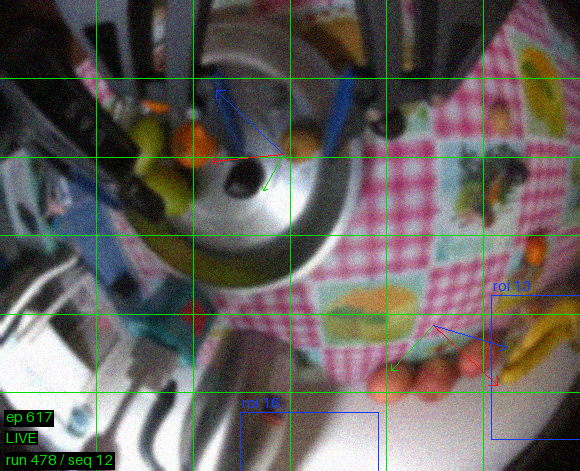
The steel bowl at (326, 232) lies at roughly 6.3 inches from the camera.
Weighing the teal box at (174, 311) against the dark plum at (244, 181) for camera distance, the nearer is the dark plum.
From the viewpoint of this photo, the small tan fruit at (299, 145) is 5.7 inches away.
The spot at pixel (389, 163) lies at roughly 6.2 inches from the camera.
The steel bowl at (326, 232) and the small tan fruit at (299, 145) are 2.5 inches apart.
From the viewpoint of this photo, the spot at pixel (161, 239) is 8.1 inches away.
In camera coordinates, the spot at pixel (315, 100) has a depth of 5.5 inches.
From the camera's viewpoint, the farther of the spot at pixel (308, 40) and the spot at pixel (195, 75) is the spot at pixel (308, 40).
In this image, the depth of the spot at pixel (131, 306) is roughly 10.9 inches.
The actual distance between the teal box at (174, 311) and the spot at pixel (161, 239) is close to 3.2 inches.
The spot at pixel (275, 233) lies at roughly 7.8 inches from the camera.
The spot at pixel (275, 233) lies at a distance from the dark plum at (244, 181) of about 2.2 inches.
